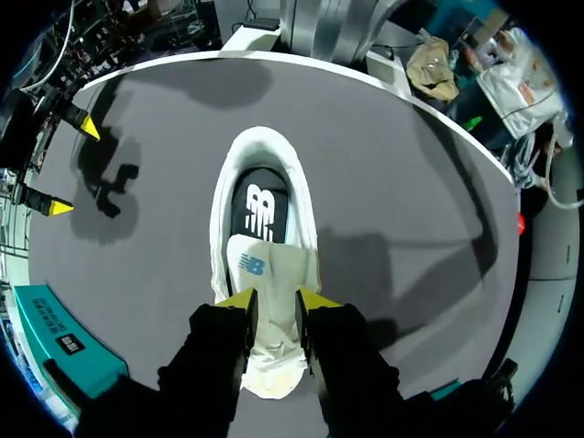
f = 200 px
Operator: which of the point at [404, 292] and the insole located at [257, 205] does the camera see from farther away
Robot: The point at [404, 292]
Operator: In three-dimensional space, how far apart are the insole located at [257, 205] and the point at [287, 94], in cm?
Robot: 20.5 cm
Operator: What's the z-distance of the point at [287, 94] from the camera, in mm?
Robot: 270 mm
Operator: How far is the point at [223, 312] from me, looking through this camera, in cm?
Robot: 8.0 cm
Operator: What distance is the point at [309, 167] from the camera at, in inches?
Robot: 10.0 in
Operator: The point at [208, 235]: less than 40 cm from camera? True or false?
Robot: True
